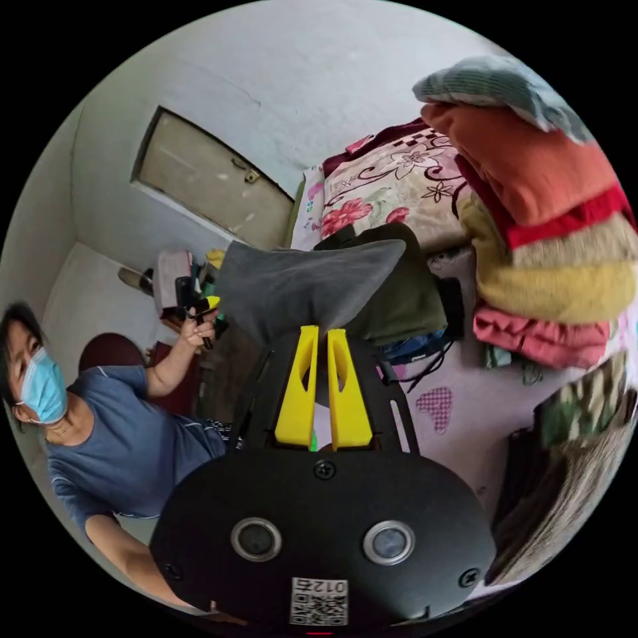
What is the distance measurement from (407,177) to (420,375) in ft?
2.450

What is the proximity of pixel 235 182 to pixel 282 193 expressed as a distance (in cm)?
39.1

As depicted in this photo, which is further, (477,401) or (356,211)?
(356,211)

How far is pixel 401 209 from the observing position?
534mm

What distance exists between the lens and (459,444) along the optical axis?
274 mm

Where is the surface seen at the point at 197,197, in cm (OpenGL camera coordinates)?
(-110.3, 112.2, -121.0)

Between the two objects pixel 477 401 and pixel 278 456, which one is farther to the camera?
pixel 477 401

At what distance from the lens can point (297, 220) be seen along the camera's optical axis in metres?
1.021

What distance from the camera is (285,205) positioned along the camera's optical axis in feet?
4.447

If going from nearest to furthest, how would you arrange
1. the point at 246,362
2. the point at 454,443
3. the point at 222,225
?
the point at 454,443, the point at 222,225, the point at 246,362

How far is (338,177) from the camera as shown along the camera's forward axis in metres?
0.887

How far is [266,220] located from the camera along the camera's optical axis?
151.7cm

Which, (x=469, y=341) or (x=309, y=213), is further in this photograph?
(x=309, y=213)

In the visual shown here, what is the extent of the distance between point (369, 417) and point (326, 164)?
1.555 m

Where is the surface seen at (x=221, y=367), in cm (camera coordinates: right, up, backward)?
(-140.1, -60.0, -237.2)

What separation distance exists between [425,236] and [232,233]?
1836mm

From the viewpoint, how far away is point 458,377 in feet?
1.078

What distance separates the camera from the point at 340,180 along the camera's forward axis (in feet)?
2.831

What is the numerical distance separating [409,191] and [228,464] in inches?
31.77

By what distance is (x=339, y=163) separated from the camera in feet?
3.108

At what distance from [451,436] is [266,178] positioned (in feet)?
5.610

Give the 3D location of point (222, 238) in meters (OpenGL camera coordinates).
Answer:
(-1.022, 0.893, -1.667)

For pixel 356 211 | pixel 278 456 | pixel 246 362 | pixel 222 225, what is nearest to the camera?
pixel 278 456
